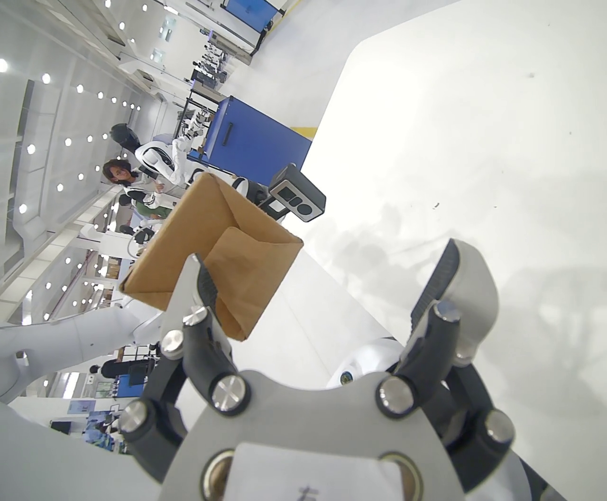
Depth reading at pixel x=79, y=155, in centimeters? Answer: 489.6 centimetres
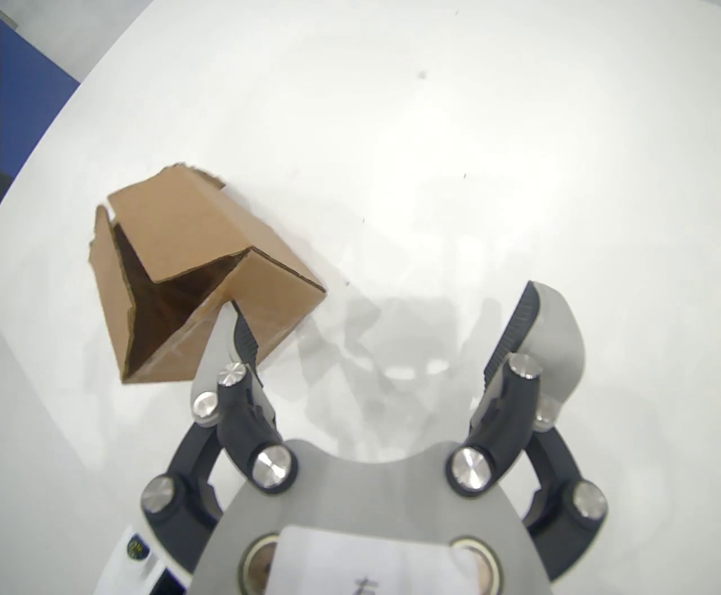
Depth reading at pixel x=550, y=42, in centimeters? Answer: 21.1 centimetres
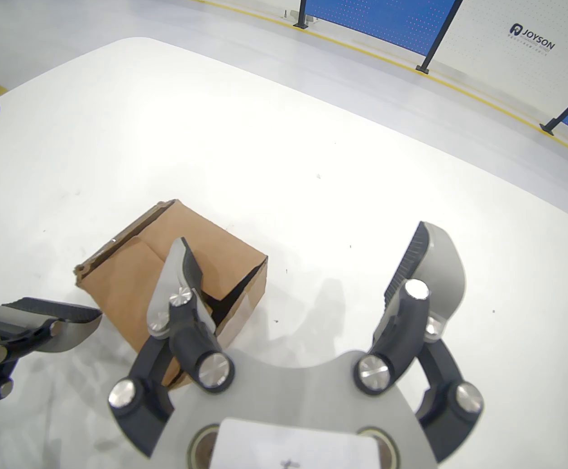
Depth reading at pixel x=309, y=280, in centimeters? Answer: 21.9 centimetres
